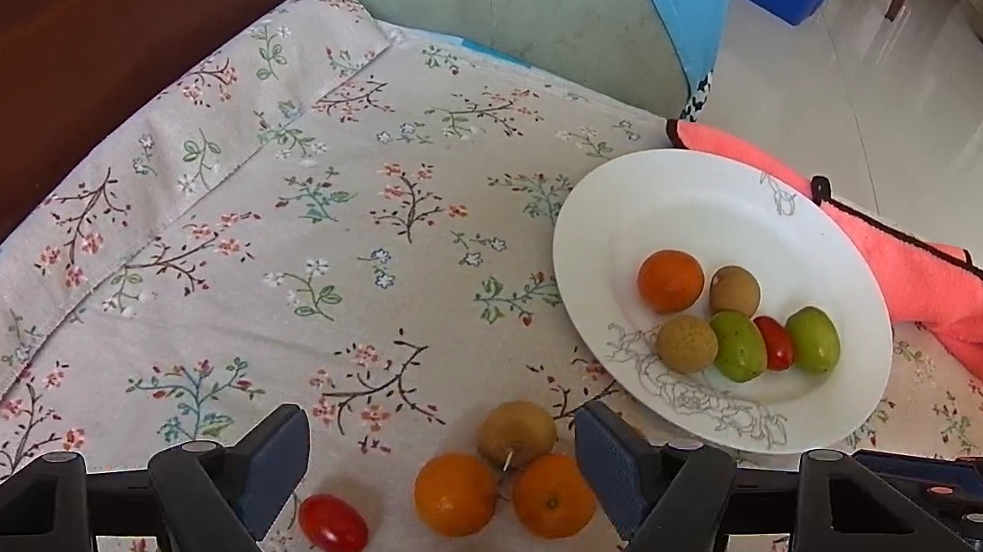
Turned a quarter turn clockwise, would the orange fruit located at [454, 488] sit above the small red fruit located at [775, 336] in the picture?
Yes
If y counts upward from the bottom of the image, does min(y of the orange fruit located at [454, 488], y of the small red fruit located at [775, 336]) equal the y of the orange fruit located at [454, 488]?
Yes
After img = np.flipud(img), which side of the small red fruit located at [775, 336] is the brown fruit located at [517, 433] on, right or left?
Left
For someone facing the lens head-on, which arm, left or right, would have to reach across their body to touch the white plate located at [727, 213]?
Right
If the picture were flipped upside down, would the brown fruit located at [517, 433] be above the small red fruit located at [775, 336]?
Yes
